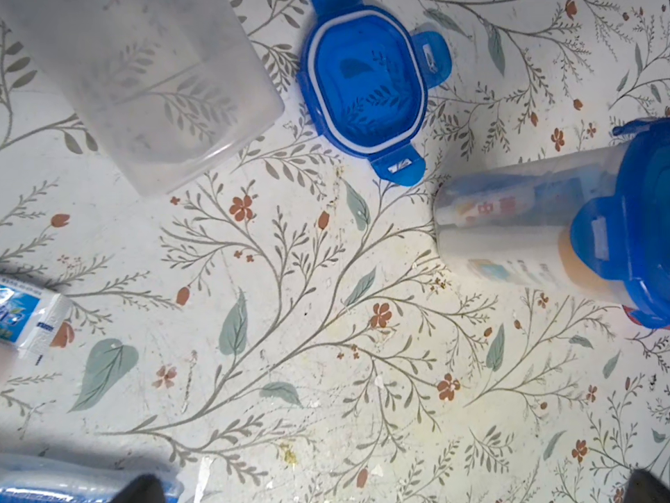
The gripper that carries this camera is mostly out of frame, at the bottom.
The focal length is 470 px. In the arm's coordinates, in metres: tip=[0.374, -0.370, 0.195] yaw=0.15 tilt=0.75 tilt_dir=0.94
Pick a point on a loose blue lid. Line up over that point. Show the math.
Loose blue lid: at (364, 73)
Where the gripper would land: (202, 349)
Error right in the image ≈ 0.091 m
Error up in the image ≈ 0.149 m
Image right, in the arm's axes = (cos(yaw), sin(yaw)) = (cos(0.15), sin(0.15)) = (0.989, 0.149)
Image up, in the arm's axes = (-sin(yaw), cos(yaw)) = (-0.149, 0.989)
Move = error right · image right + error up · image up = 0.091 · (0.989, 0.149) + 0.149 · (-0.149, 0.989) = (0.068, 0.161) m
New position = tip + move = (0.374, -0.370) + (0.068, 0.161) = (0.442, -0.209) m
Distance to move = √(0.068² + 0.161²) = 0.175 m
Already lined up (within 0.02 m)? 0.175 ≥ 0.02, so no
